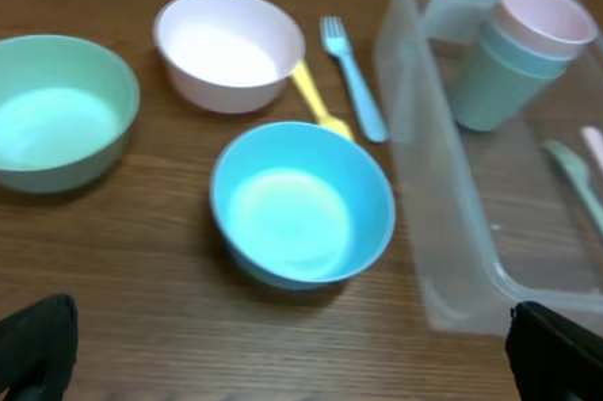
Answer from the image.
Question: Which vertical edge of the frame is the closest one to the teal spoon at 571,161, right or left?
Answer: right

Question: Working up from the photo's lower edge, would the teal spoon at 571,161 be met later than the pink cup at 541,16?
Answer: no

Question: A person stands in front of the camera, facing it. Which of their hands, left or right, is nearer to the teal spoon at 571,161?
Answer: left

